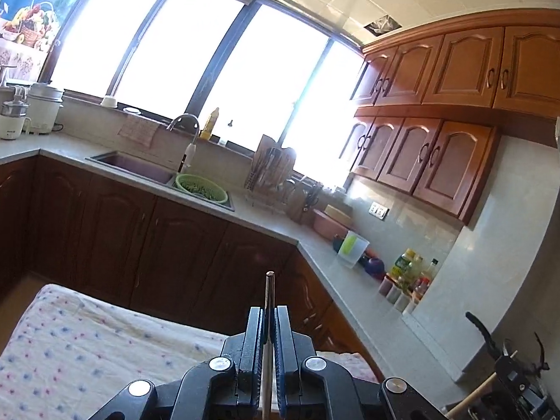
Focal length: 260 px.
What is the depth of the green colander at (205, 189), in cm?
142.8
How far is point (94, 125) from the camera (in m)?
1.31
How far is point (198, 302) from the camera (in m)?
1.36
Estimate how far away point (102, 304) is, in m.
0.42
